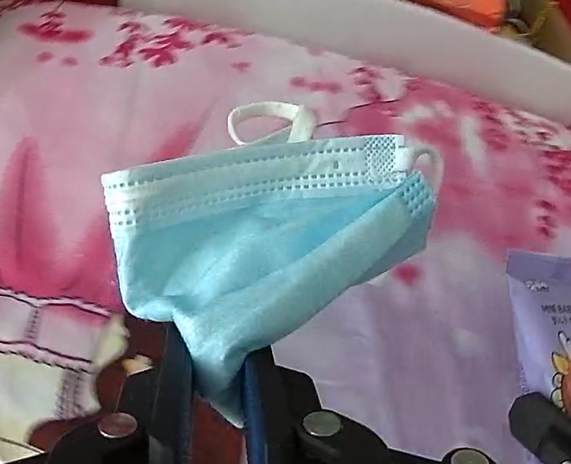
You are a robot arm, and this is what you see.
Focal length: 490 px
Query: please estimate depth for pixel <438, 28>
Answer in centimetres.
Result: 32.5 cm.
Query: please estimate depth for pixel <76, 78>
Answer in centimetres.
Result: 24.6 cm.
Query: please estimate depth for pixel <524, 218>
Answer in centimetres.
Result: 28.5 cm.
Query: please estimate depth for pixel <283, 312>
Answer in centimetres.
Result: 10.4 cm.
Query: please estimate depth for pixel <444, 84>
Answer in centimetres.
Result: 34.8 cm.
